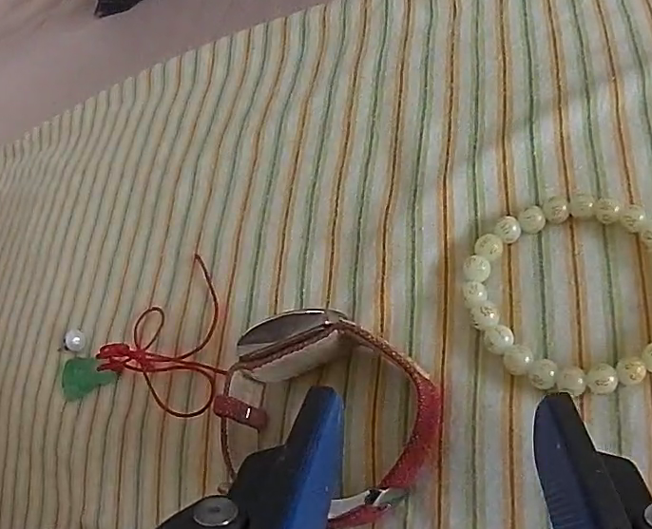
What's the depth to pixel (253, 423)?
I'd say 16.5 cm.

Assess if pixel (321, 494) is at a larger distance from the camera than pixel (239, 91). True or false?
False

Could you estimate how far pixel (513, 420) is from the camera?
It's about 13.8 cm away.

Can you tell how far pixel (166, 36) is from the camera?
29.3 cm.

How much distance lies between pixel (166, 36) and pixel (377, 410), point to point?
It's about 23.6 cm.

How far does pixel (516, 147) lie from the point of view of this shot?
Pixel (516, 147) sits about 16.7 cm away.

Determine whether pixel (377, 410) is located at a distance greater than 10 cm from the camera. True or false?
True

